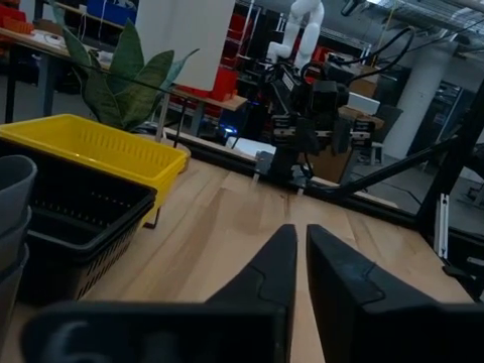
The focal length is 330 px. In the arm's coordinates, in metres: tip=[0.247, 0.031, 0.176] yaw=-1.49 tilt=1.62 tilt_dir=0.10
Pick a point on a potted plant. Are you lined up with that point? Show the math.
Potted plant: at (123, 91)
Going straight down, the gripper lands: below the picture
Offset right in the picture ≈ -0.208 m
Offset up in the picture ≈ 0.331 m
Picture right, in the arm's axes = (cos(yaw), sin(yaw)) = (cos(-1.49), sin(-1.49)) = (0.081, -0.997)
Picture up, in the arm's axes = (-sin(yaw), cos(yaw)) = (0.997, 0.081)
Move = offset right · picture right + offset up · picture up = -0.208 · (0.081, -0.997) + 0.331 · (0.997, 0.081) = (0.313, 0.234) m
Goal = tip + move = (0.247, 0.031) + (0.313, 0.234) = (0.560, 0.265) m
Length of the move = √(0.313² + 0.234²) = 0.391 m
Lined up (within 0.02 m)? 0.391 ≥ 0.02, so no
